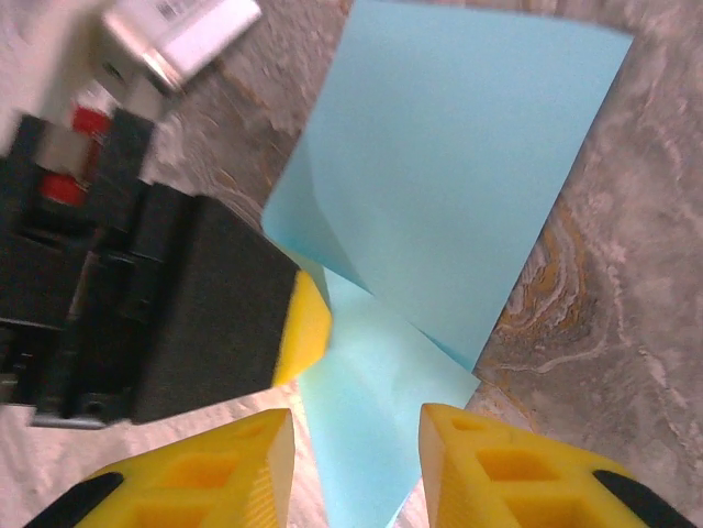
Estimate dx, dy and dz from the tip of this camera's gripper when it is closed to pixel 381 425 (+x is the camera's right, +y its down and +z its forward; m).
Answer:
(0.009, 0.020, 0.055)

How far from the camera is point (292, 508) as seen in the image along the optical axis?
0.161 metres

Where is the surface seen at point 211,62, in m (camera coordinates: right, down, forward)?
(-0.066, -0.094, 0.197)

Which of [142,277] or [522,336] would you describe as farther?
[522,336]

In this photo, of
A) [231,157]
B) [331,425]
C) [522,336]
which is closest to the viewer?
[522,336]

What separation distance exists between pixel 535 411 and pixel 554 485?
0.075m

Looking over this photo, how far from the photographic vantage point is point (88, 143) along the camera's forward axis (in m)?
0.084

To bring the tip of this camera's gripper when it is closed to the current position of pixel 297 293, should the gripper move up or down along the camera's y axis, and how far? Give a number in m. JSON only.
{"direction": "up", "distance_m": 0.027}

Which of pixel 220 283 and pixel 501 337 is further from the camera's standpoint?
pixel 501 337

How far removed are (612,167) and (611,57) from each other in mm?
33

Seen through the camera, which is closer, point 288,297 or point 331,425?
point 288,297

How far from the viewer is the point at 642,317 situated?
118 mm

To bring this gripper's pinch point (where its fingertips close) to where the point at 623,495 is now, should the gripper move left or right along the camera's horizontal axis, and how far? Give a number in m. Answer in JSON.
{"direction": "right", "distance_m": 0.035}

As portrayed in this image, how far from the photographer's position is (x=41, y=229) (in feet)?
0.257

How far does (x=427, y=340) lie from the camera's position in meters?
0.144

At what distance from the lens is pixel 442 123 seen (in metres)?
0.147

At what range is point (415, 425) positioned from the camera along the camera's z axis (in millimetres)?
143

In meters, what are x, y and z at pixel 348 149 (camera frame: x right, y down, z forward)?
(-0.002, -0.044, 0.163)

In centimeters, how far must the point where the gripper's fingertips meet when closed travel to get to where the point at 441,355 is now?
5.6

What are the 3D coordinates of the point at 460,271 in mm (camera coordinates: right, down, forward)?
(35, 2, 141)

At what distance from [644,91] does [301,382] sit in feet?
0.479

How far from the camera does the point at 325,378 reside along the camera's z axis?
0.159 m

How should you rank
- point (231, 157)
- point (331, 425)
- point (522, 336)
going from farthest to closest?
point (231, 157) > point (331, 425) > point (522, 336)

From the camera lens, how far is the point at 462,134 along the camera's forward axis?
14.4 centimetres

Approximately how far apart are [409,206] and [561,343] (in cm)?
6.5

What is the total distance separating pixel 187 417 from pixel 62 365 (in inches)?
3.96
